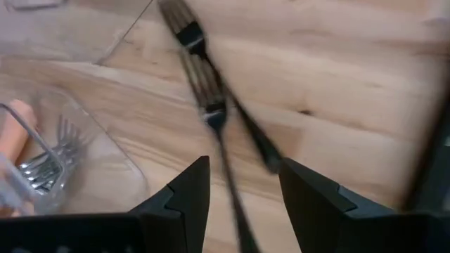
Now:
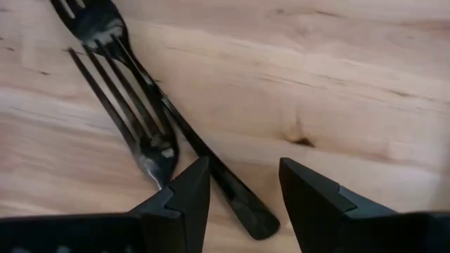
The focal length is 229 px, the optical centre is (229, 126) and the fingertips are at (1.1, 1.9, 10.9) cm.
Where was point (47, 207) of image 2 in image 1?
[147, 144]
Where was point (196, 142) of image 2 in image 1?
[240, 108]
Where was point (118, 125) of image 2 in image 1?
[193, 95]
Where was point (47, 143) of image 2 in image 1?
[150, 104]
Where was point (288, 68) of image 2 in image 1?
[299, 65]
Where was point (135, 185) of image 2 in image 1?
[198, 133]
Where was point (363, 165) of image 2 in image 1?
[344, 130]
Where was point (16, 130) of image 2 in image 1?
[134, 96]
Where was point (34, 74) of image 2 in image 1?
[148, 63]
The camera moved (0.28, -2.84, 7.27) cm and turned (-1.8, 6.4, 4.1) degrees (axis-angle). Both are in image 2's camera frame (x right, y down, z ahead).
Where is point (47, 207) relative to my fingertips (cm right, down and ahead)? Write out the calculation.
Match in image 1: (147, 144)
Lens distortion: small
Corrected for the turn = (147, 144) rotated by (1.8, -6.4, -4.1) degrees = (118, 144)
Shift in x = 118 − 47 = 71 px
Pixels from centre = 118 − 229 = -111 px
Depth = (focal length × move right − pixels from centre × move ahead) ÷ shift = (229 × 0.28 − (-111) × 7.27) ÷ 71 = (64.12 − (-806.97)) ÷ 71 = 871.09 ÷ 71 = 12.3 cm
Right of the camera ≈ -9.9 cm
Down from the camera ≈ 4.5 cm
From the fingertips = (right, down, depth) − fingertips = (-9.9, 4.5, 12.3) − (1.1, 1.9, 10.9) = (-11.0, 2.6, 1.4) cm
Between the fingers? no
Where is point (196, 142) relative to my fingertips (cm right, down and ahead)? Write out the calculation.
Match in image 1: (240, 108)
Lens distortion: small
Corrected for the turn = (240, 108) rotated by (1.8, -6.4, -4.1) degrees = (213, 101)
Shift in y = 101 − 142 = -41 px
Pixels from centre = 101 − 126 = -25 px
Depth = (focal length × move down − pixels from centre × move ahead) ÷ shift = (229 × (-2.84) − (-25) × 7.27) ÷ (-41) = (-650.36 − (-181.75)) ÷ (-41) = -468.61 ÷ (-41) = 11.4 cm
Right of the camera = (x − centre x) × depth ÷ focal length = (196 − 229) × 11.4 ÷ 229 = -1.6 cm
Down from the camera = (y − centre y) × depth ÷ focal length = (142 − 126) × 11.4 ÷ 229 = 0.8 cm
From the fingertips = (right, down, depth) − fingertips = (-1.6, 0.8, 11.4) − (1.1, 1.9, 10.9) = (-2.7, -1.1, 0.5) cm
Between the fingers? maybe
